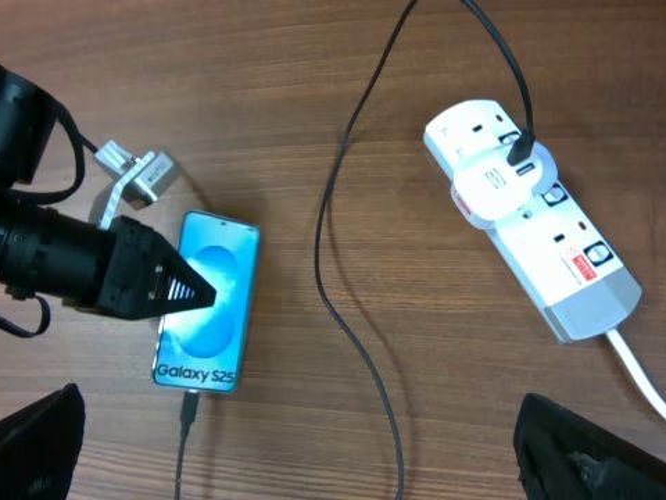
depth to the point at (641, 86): 39 centimetres.
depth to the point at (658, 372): 34 centimetres.
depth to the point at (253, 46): 46 centimetres.
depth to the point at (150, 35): 48 centimetres.
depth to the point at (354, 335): 38 centimetres.
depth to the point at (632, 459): 7 centimetres.
